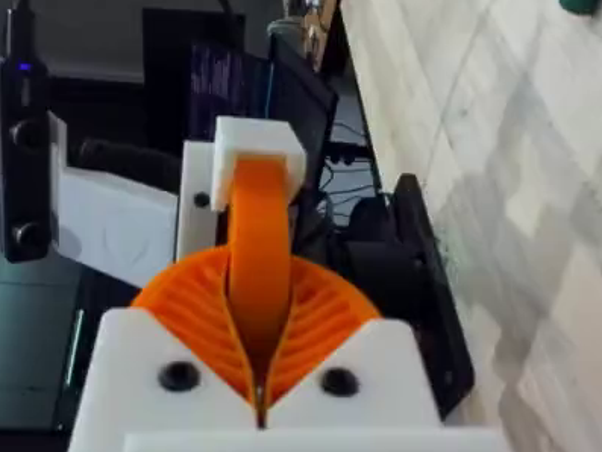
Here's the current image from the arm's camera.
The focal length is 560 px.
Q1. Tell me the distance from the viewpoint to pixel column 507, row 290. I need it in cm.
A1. 34.2

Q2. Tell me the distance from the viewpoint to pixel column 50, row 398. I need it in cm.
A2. 283.9

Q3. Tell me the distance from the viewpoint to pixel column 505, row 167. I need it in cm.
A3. 35.3

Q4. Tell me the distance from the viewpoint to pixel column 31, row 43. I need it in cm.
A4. 30.0

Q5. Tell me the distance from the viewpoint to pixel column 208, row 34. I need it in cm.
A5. 186.3

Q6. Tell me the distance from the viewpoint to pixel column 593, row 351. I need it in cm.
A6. 26.8

